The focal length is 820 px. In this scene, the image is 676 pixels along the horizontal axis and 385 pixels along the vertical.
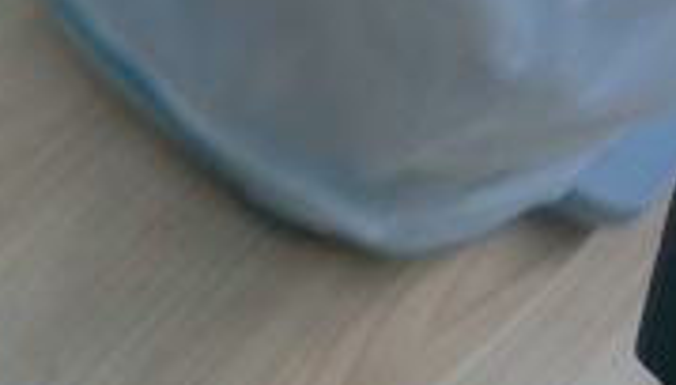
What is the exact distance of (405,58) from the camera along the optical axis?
0.498 feet

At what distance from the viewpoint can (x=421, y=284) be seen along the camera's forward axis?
9.56 inches

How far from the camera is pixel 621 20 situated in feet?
0.462

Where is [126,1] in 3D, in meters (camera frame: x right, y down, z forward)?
(-0.049, -0.044, 0.184)

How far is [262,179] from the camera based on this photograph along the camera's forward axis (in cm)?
20.8

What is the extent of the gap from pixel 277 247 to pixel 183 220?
0.029 m

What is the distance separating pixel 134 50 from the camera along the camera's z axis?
0.193 m

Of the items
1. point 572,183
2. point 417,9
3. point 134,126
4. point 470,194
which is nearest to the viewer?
point 417,9

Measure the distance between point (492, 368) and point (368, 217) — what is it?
57mm

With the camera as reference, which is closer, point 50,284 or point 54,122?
point 50,284

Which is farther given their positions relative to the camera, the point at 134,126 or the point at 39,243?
the point at 134,126

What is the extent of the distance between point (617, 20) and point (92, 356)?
0.482 ft

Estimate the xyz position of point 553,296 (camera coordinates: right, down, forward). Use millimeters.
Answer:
(59, 29, 249)

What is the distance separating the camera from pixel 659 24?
145 mm

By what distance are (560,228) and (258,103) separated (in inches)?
4.48

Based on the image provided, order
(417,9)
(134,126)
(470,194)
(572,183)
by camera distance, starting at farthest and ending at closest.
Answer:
(134,126) → (572,183) → (470,194) → (417,9)

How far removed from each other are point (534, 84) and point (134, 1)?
9.0 cm

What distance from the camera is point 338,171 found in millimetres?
200

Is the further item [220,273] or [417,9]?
[220,273]

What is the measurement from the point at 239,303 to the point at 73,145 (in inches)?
2.88

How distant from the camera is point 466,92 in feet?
0.497

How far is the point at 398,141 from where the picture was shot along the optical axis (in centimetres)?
17.7

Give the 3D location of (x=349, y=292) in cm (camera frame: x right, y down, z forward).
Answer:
(0.2, 2.8, 23.7)
